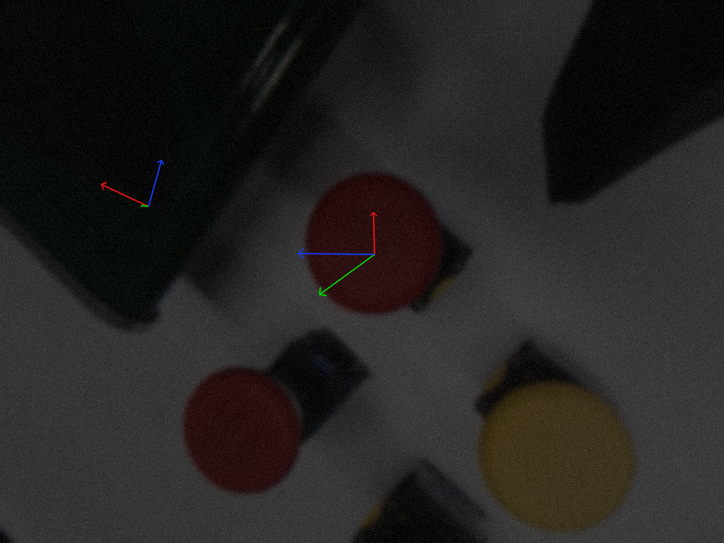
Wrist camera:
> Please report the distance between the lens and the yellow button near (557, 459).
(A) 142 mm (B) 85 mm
(A) 142 mm
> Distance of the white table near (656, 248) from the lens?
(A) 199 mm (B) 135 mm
(A) 199 mm
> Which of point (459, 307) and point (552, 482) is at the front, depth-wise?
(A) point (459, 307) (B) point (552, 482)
(B) point (552, 482)
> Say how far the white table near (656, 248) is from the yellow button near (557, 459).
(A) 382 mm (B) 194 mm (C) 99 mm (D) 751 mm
(C) 99 mm
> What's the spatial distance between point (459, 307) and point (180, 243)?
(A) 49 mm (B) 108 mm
(B) 108 mm
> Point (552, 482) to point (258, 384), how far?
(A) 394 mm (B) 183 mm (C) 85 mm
(C) 85 mm
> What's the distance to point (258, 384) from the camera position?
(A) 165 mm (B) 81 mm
(A) 165 mm
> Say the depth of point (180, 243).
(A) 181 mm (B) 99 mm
(A) 181 mm
